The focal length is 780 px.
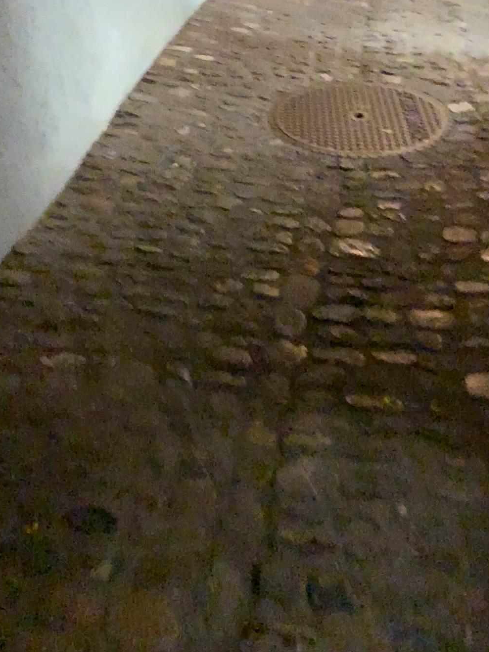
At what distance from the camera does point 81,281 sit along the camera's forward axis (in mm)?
2090

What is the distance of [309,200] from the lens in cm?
250

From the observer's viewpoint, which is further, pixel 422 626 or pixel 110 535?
pixel 110 535

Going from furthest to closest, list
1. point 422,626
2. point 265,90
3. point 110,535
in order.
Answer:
point 265,90, point 110,535, point 422,626

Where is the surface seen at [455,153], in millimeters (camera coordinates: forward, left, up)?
(2758, -765, 624)

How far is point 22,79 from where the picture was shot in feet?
7.11

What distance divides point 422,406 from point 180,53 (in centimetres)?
237

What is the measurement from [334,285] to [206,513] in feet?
2.68

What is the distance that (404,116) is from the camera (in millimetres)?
3039

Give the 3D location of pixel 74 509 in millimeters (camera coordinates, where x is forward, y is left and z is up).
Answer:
(1525, 327, -350)

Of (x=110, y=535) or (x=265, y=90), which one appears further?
(x=265, y=90)

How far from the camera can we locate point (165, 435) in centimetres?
168

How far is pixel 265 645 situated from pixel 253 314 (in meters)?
0.89

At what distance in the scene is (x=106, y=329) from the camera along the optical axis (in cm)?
194

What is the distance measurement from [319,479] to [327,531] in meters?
0.12

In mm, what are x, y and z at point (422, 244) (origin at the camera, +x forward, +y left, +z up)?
(2274, -527, 239)

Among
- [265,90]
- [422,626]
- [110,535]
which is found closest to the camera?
[422,626]

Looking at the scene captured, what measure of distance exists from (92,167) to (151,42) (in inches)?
41.5

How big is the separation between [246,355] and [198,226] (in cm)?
61

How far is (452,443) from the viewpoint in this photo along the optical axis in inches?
64.8

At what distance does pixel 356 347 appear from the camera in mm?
1903

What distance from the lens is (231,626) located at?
1.34m
